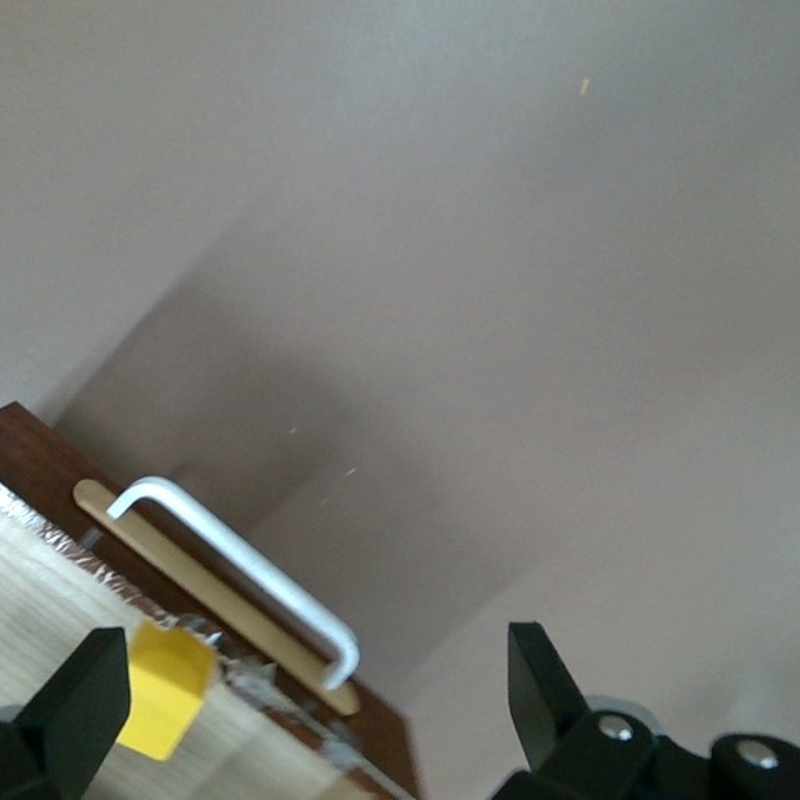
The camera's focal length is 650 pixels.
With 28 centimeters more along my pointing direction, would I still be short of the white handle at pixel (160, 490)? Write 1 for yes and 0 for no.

0

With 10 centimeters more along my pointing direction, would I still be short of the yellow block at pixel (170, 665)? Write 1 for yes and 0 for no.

1

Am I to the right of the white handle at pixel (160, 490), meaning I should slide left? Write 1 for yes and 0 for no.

1

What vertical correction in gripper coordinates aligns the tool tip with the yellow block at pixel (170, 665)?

Move the gripper 10.7 centimeters down.

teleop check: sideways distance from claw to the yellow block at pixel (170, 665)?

About 9.3 centimeters left.

